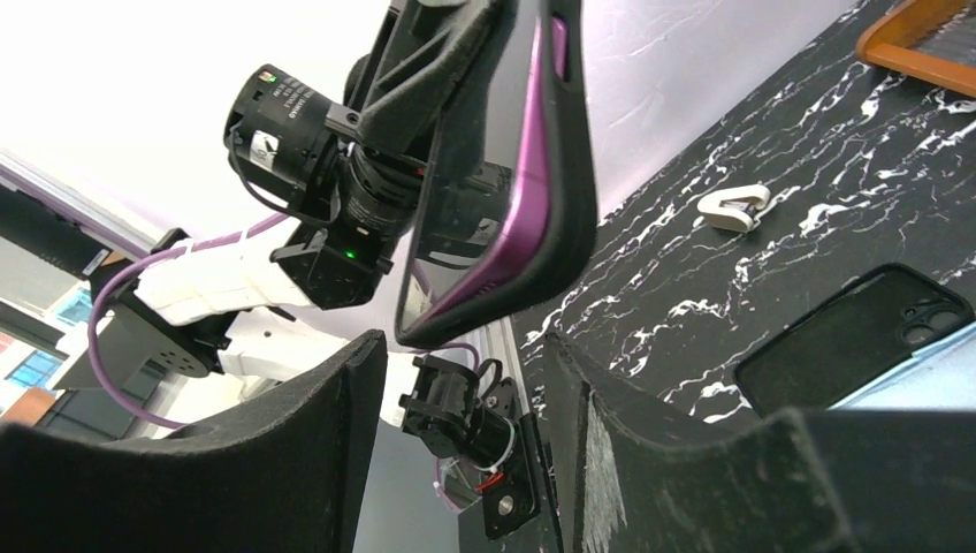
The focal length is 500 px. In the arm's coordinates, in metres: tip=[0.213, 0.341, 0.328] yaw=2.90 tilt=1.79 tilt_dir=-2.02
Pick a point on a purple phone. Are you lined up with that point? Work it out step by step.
Purple phone: at (531, 139)
Where the gripper would land, going straight down: (462, 340)
Gap right in the image ≈ 0.058 m
Gap up in the image ≈ -0.023 m (as if seen from straight overhead; perspective puts the point's pixel above the landing spot)
Image right, in the arm's axes = (cos(yaw), sin(yaw)) = (cos(2.90), sin(2.90)) = (-0.971, 0.239)
Image up, in the arm's axes = (-sin(yaw), cos(yaw)) = (-0.239, -0.971)
Move = gap right · image right + gap up · image up = 0.058 · (-0.971, 0.239) + (-0.023) · (-0.239, -0.971) = (-0.051, 0.036) m
Goal = tip + move = (0.213, 0.341) + (-0.051, 0.036) = (0.162, 0.377) m
Length of the move = √((-0.051)² + 0.036²) = 0.062 m
Lined up (within 0.02 m)? 0.062 ≥ 0.02, so no
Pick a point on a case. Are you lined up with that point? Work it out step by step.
Case: at (565, 218)
Where the gripper would land, going straight down: (462, 340)
Gap right in the image ≈ 0.055 m
Gap up in the image ≈ -0.036 m (as if seen from straight overhead; perspective puts the point's pixel above the landing spot)
Image right, in the arm's axes = (cos(yaw), sin(yaw)) = (cos(2.90), sin(2.90)) = (-0.971, 0.239)
Image up, in the arm's axes = (-sin(yaw), cos(yaw)) = (-0.239, -0.971)
Move = gap right · image right + gap up · image up = 0.055 · (-0.971, 0.239) + (-0.036) · (-0.239, -0.971) = (-0.045, 0.048) m
Goal = tip + move = (0.213, 0.341) + (-0.045, 0.048) = (0.168, 0.389) m
Length of the move = √((-0.045)² + 0.048²) = 0.066 m
Lined up (within 0.02 m)? 0.066 ≥ 0.02, so no
